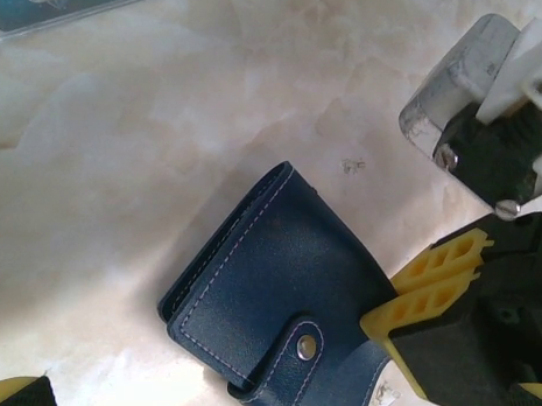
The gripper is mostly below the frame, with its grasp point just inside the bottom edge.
Q1. how far from the card holder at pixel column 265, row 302 are the gripper tips right now
Measure in inches. Round it.
A1. 3

